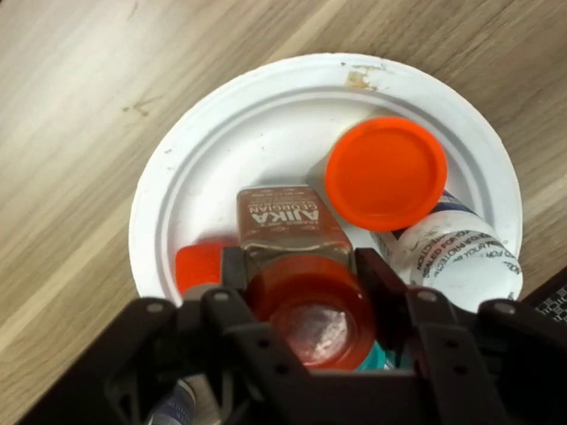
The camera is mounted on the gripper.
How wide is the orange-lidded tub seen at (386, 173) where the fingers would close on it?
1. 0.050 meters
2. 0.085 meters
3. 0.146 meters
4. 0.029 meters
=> 1.
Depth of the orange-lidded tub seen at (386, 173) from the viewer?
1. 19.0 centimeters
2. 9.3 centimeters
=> 1.
